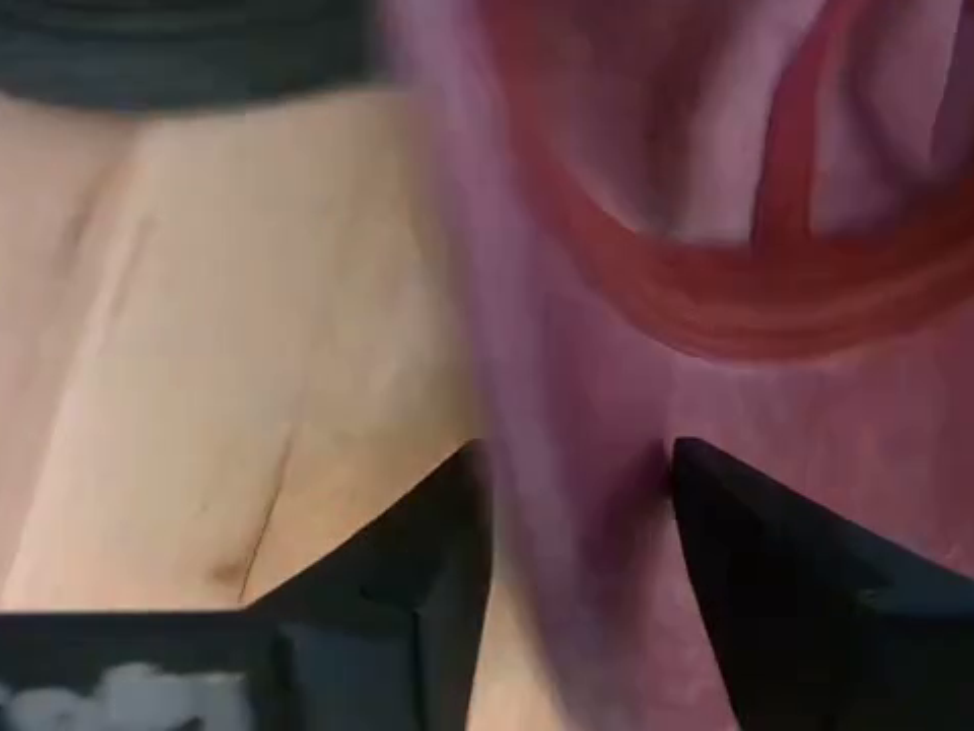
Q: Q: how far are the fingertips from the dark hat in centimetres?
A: 13.0
